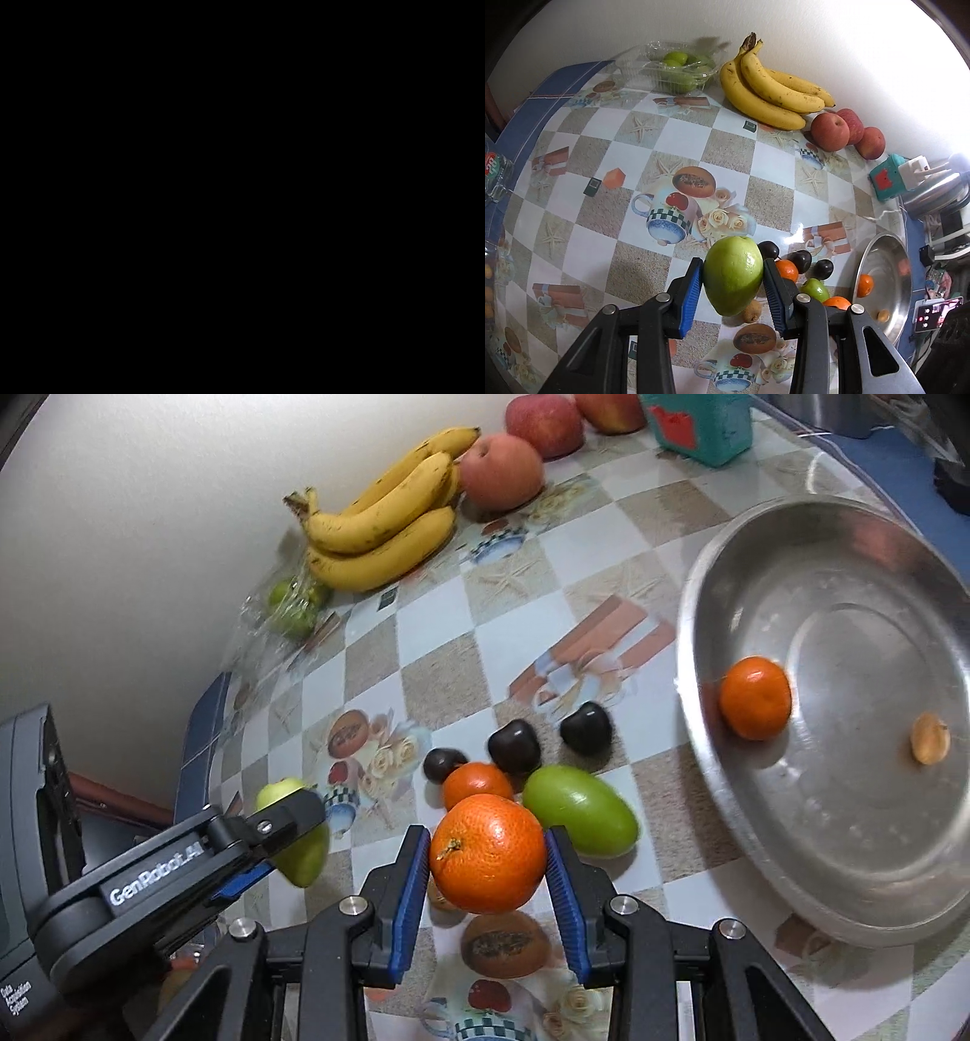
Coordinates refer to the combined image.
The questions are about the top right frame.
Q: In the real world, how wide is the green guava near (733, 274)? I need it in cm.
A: Probably around 3.6cm.
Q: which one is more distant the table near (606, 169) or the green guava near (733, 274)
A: The table, I'd say.
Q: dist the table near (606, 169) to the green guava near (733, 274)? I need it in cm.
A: 20.6cm
